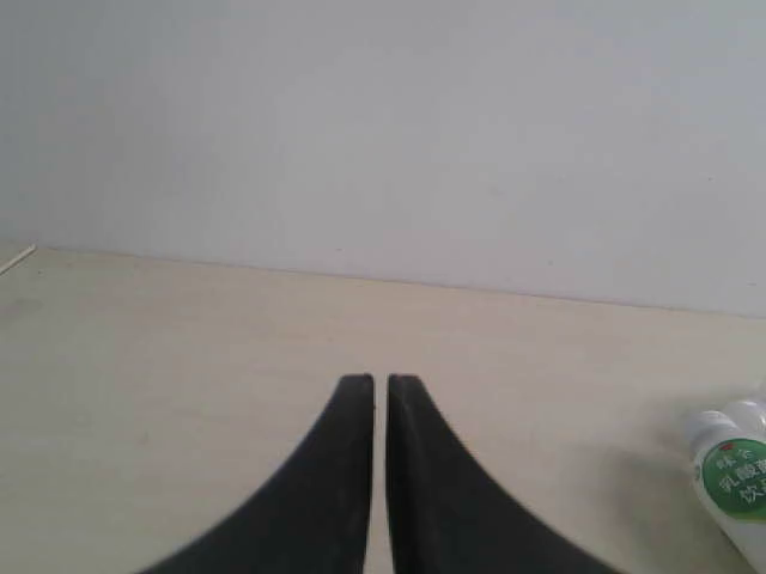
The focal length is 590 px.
Is the separation between the white bottle @ (734, 478) and the tool tip below 56 centimetres? -> yep
